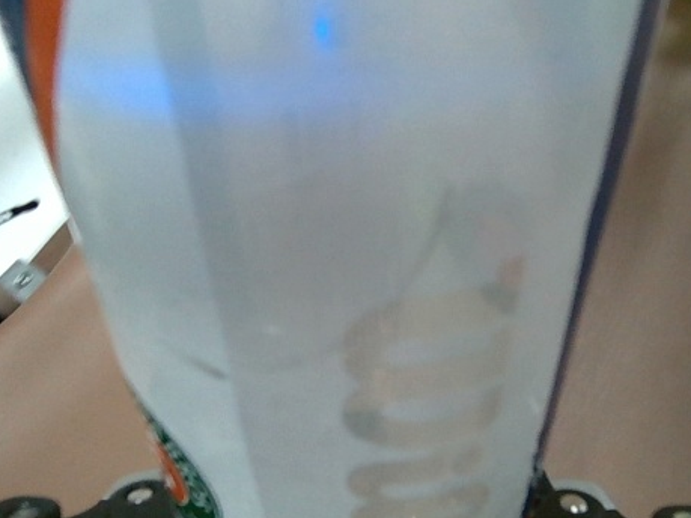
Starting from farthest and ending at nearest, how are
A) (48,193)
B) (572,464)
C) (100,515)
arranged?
(48,193) → (572,464) → (100,515)

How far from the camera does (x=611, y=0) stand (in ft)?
0.174

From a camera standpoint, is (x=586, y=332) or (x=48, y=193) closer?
(x=586, y=332)

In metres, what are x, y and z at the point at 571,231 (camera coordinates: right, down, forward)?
(0.026, -0.003, 0.066)

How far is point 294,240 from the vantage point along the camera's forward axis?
2.27 inches

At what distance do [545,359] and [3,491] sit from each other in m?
0.359

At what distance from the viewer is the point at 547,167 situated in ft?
0.193

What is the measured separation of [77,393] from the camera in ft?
1.194

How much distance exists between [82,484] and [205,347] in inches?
12.47

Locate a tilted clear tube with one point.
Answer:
[356,220]

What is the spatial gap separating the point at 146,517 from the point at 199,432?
4.6cm

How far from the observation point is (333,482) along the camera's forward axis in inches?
2.93

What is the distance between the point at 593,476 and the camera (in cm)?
27.3

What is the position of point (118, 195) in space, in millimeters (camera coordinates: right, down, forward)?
(-22, -6, 59)

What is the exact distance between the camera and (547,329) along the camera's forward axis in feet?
0.239

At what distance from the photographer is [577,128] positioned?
5.8 cm

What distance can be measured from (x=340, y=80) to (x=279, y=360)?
31 millimetres

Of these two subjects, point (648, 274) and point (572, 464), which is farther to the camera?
point (648, 274)
